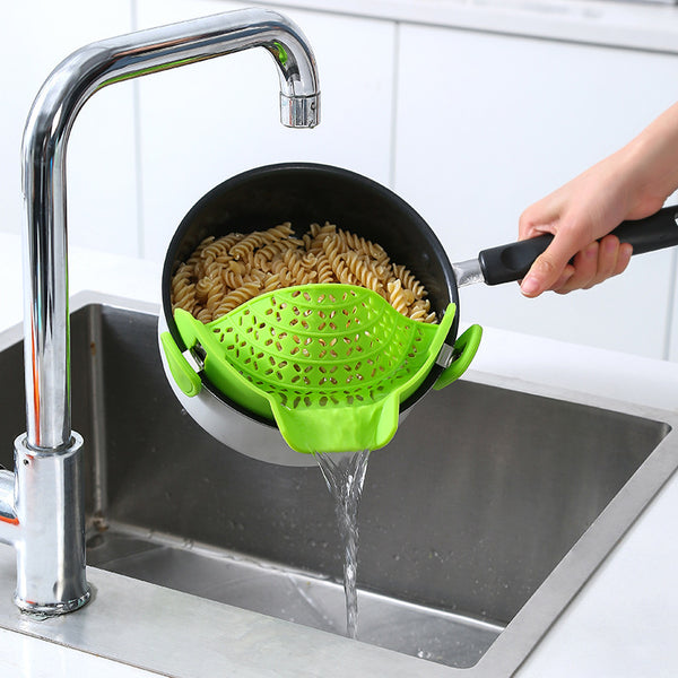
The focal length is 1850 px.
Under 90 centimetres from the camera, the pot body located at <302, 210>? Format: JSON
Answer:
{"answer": false}
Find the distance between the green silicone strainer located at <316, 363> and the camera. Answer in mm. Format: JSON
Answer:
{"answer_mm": 1148}
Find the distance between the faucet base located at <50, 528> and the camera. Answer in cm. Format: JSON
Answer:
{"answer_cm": 106.4}
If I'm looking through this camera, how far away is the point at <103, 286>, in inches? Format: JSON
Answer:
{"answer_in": 60.0}
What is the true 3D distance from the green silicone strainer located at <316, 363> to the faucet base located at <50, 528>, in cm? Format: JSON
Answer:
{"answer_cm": 19.7}
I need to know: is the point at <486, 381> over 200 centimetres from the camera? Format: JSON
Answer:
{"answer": false}
